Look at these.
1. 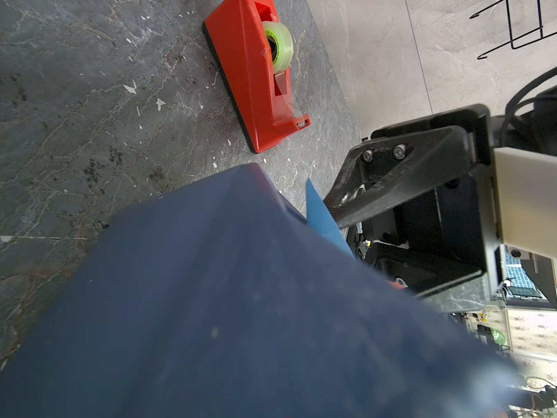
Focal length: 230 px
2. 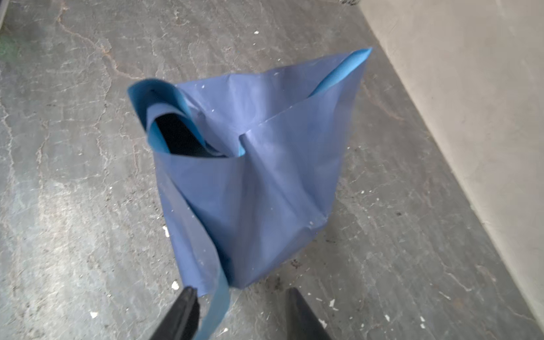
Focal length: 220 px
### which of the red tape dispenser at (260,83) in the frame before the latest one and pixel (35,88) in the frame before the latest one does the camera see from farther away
the red tape dispenser at (260,83) in the frame before the latest one

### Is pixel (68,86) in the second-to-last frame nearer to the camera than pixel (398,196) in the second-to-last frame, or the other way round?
pixel (398,196) in the second-to-last frame

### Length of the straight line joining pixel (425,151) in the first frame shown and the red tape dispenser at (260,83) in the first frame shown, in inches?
8.0 inches

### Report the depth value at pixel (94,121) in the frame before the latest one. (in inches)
6.6 inches

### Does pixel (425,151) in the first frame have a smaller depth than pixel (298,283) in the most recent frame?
yes

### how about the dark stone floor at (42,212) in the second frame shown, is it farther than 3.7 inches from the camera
yes

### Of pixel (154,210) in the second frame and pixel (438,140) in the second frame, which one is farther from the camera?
pixel (438,140) in the second frame

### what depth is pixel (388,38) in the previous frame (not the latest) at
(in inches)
22.1 inches

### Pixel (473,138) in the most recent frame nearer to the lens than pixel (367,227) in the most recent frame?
no

